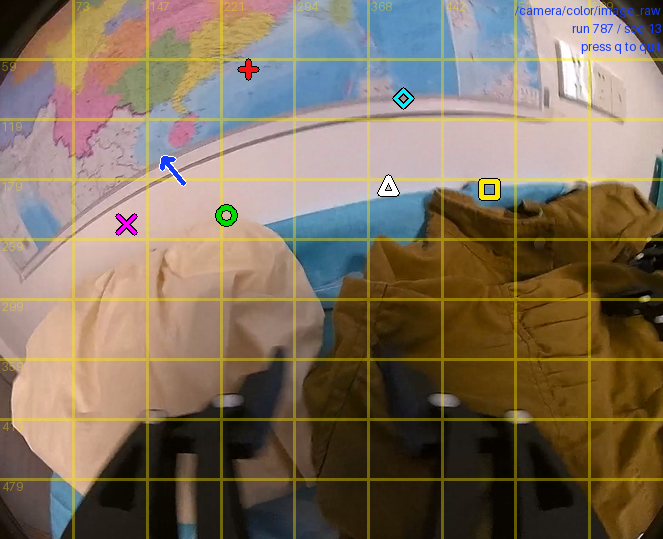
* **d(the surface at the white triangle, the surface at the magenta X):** 331mm
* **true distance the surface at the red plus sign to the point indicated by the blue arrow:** 131mm
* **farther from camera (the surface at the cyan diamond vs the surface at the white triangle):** The surface at the white triangle
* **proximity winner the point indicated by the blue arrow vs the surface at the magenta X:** The point indicated by the blue arrow
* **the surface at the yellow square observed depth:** 277mm
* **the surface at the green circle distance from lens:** 273mm
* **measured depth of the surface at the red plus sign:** 180mm
